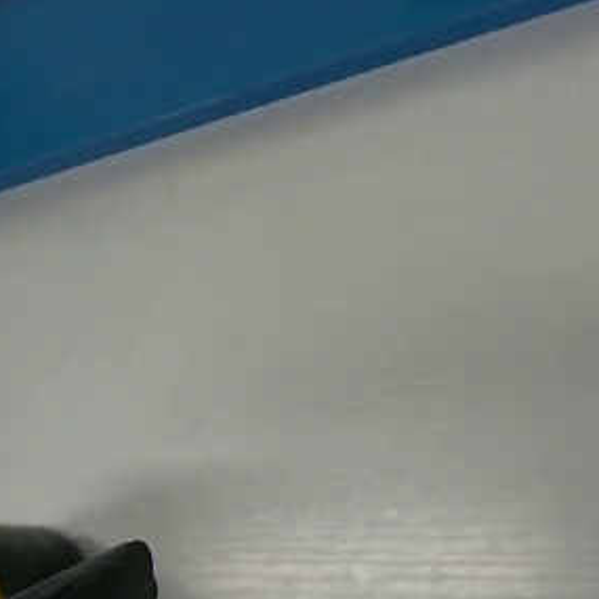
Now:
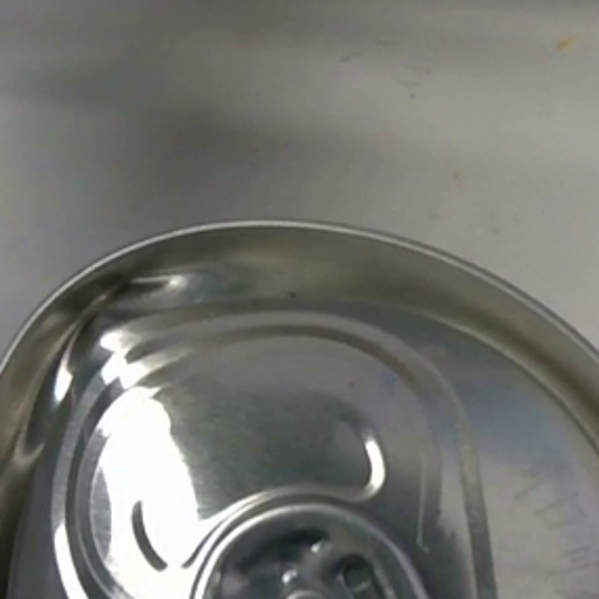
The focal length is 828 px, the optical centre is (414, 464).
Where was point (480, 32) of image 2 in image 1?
[128, 207]
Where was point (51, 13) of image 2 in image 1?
out of view
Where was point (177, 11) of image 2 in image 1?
out of view
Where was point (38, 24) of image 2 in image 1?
out of view
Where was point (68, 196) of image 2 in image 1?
out of view
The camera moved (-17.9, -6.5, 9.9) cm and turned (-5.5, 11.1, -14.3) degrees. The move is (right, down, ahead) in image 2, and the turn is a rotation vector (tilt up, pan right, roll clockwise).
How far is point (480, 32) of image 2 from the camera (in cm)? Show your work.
Same point in image 1: (128, 207)
Lens distortion: small
Without the rotation = (128, 207) rotated by (5.5, -11.1, 14.3) degrees = (14, -3)
Parallax in x = 14 - 480 = -466 px
Pixels from centre = 14 - 414 = -400 px
Depth = (focal length * move right - pixels from centre * move ahead) / parallax = (828 * (-17.9) - (-400) * 9.9) / (-466) = (-14821.2 - (-3960)) / (-466) = -10861.2 / (-466) = 23.3 cm
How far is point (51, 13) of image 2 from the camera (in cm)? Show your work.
Same point in image 1: out of view, so can't triangulate
Depth ~ 25.0 cm
